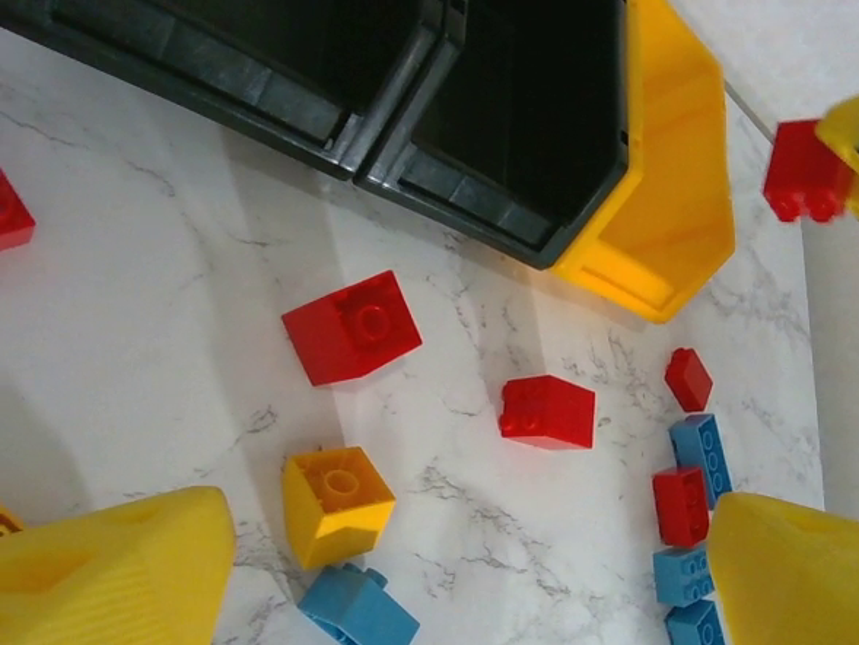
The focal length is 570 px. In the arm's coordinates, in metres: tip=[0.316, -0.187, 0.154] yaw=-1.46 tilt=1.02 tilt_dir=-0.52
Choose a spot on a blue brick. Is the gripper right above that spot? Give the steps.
Blue brick: pixel (694, 438)
Spot straight below the gripper: (186, 495)
Offset right in the image ≈ 0.331 m
Offset up in the image ≈ 0.038 m
Image right, in the arm's axes = (cos(yaw), sin(yaw)) = (cos(-1.46), sin(-1.46)) = (0.111, -0.994)
Image up, in the arm's axes = (-sin(yaw), cos(yaw)) = (0.994, 0.111)
Move = offset right * image right + offset up * image up = 0.331 * (0.111, -0.994) + 0.038 * (0.994, 0.111) = (0.075, -0.325) m
New position = tip + move = (0.316, -0.187) + (0.075, -0.325) = (0.391, -0.512) m
Length of the move = sqrt(0.075^2 + (-0.325)^2) = 0.334 m
Lined up (within 0.02 m)? 0.334 >= 0.02, so no
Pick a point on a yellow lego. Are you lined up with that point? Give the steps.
Yellow lego: pixel (339, 501)
Spot straight below the gripper: (186, 495)
Offset right in the image ≈ 0.044 m
Offset up in the image ≈ -0.002 m
Image right, in the arm's axes = (cos(yaw), sin(yaw)) = (cos(-1.46), sin(-1.46)) = (0.111, -0.994)
Image up, in the arm's axes = (-sin(yaw), cos(yaw)) = (0.994, 0.111)
Move = offset right * image right + offset up * image up = 0.044 * (0.111, -0.994) + (-0.002) * (0.994, 0.111) = (0.003, -0.044) m
New position = tip + move = (0.316, -0.187) + (0.003, -0.044) = (0.319, -0.231) m
Length of the move = sqrt(0.003^2 + (-0.044)^2) = 0.044 m
Lined up (within 0.02 m)? 0.044 >= 0.02, so no
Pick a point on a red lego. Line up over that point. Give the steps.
Red lego: pixel (347, 333)
Spot straight below the gripper: (186, 495)
Offset right in the image ≈ 0.034 m
Offset up in the image ≈ 0.057 m
Image right, in the arm's axes = (cos(yaw), sin(yaw)) = (cos(-1.46), sin(-1.46)) = (0.111, -0.994)
Image up, in the arm's axes = (-sin(yaw), cos(yaw)) = (0.994, 0.111)
Move = offset right * image right + offset up * image up = 0.034 * (0.111, -0.994) + 0.057 * (0.994, 0.111) = (0.060, -0.027) m
New position = tip + move = (0.316, -0.187) + (0.060, -0.027) = (0.376, -0.214) m
Length of the move = sqrt(0.060^2 + (-0.027)^2) = 0.066 m
Lined up before moving (within 0.02 m)? 0.066 >= 0.02, so no
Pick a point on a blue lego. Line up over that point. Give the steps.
Blue lego: pixel (347, 603)
Spot straight below the gripper: (186, 495)
Offset right in the image ≈ 0.050 m
Offset up in the image ≈ -0.037 m
Image right, in the arm's axes = (cos(yaw), sin(yaw)) = (cos(-1.46), sin(-1.46)) = (0.111, -0.994)
Image up, in the arm's axes = (-sin(yaw), cos(yaw)) = (0.994, 0.111)
Move = offset right * image right + offset up * image up = 0.050 * (0.111, -0.994) + (-0.037) * (0.994, 0.111) = (-0.031, -0.054) m
New position = tip + move = (0.316, -0.187) + (-0.031, -0.054) = (0.285, -0.241) m
Length of the move = sqrt((-0.031)^2 + (-0.054)^2) = 0.062 m
Lined up before moving (within 0.02 m)? 0.062 >= 0.02, so no
